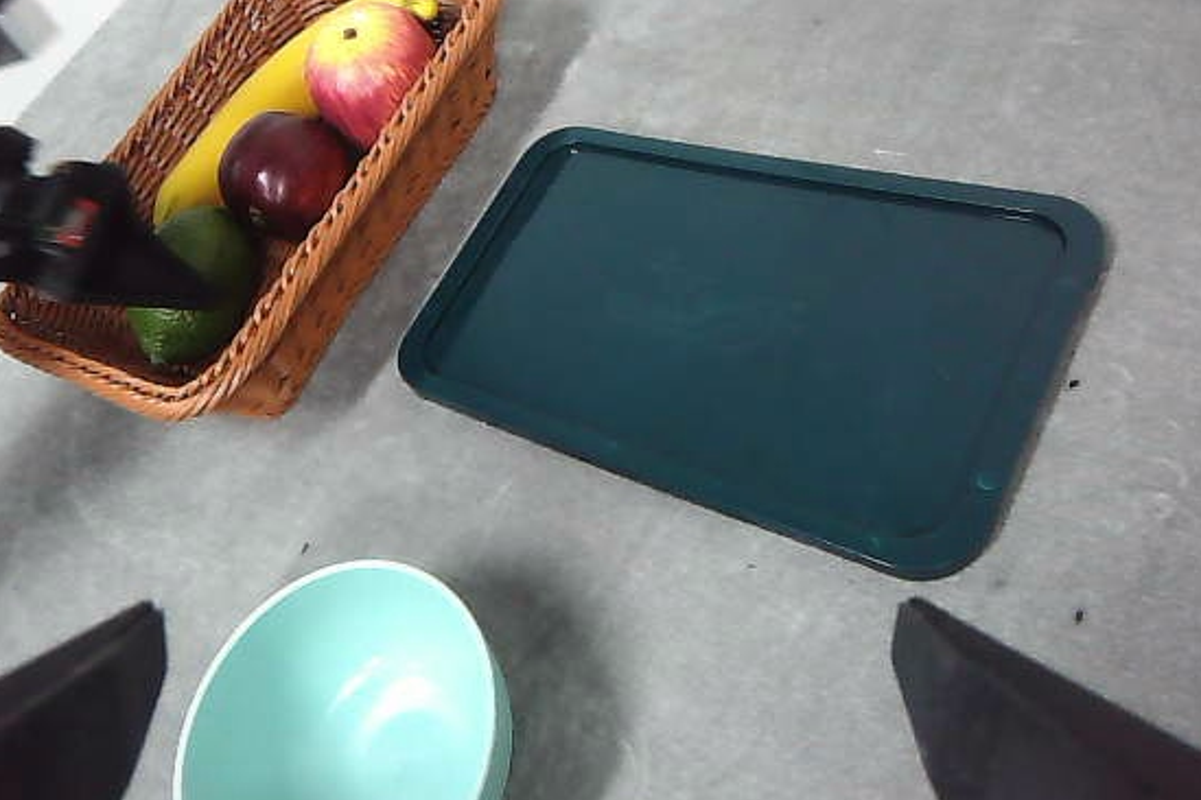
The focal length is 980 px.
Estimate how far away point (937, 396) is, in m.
0.358
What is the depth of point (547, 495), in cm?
40.5
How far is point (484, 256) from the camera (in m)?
0.483
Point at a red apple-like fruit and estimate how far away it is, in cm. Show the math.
Position in the image: (368, 64)
Opposite edges: (324, 117), (404, 8)
Apparent size = √((404 - 324)² + (117 - 8)²) = 135 px
Physical size ≈ 6.9 cm
Depth = focal length × physical size / apparent size = 980 × 6.9 / 135 = 50.1 cm
